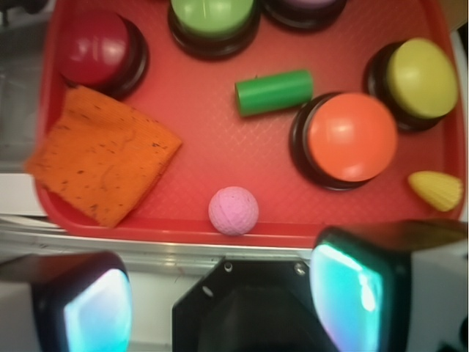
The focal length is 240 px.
Find the true width of the ball.
1.5 inches
How far does the ball lie from the point of view of this shot?
7.1 inches
